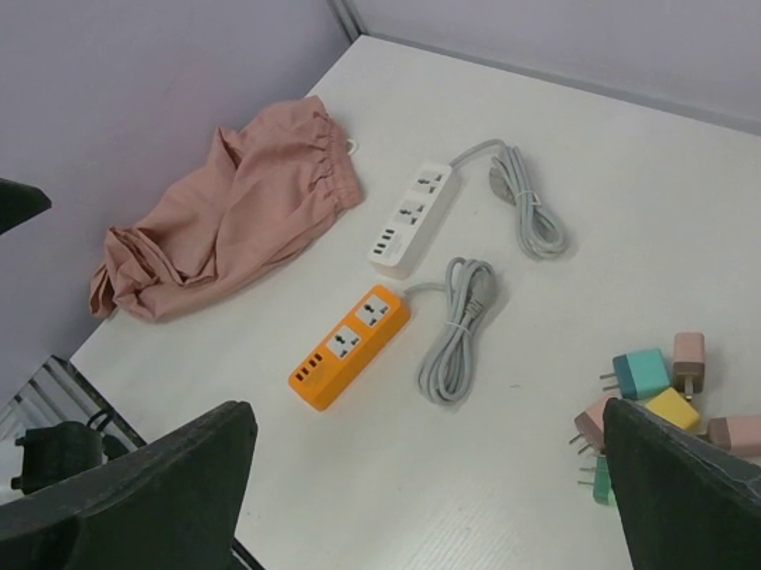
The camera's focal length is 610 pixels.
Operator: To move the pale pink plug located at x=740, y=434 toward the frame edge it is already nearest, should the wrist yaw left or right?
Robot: left
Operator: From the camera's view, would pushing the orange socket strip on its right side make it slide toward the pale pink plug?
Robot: no
